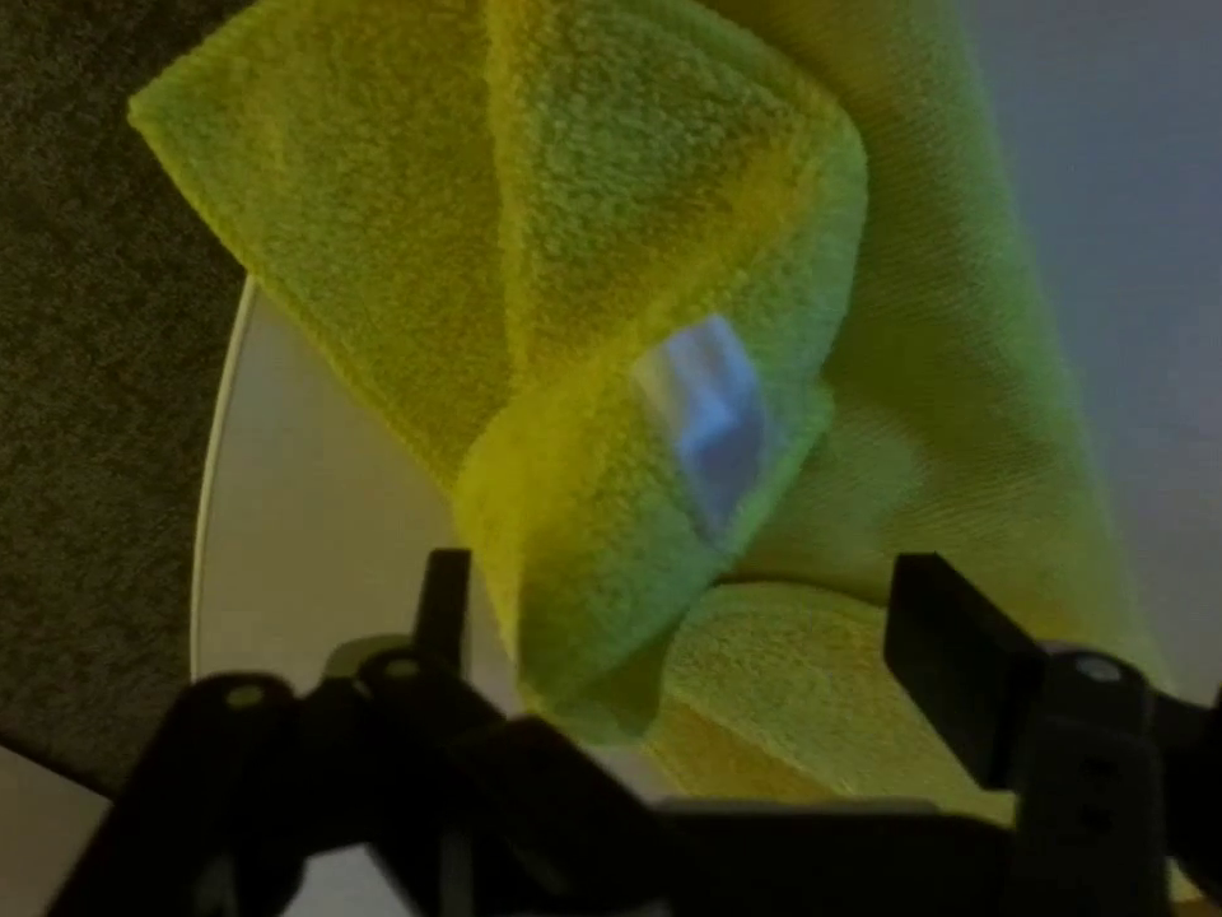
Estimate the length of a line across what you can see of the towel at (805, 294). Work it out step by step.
True size ≈ 12.8 cm
Opposite edges: (457, 531), (1002, 161)
Size in the image = √((1002 - 457)² + (531 - 161)²) = 659 px
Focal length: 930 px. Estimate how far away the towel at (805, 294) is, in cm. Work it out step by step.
Distance = focal length · true size / size in the image = 930 · 12.8 / 659 = 18.1 cm
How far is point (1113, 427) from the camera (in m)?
0.213
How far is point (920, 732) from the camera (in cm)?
27.9
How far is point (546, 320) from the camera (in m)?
0.188
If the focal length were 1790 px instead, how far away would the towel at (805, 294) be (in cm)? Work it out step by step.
Distance = focal length · true size / size in the image = 1790 · 12.8 / 659 = 34.8 cm
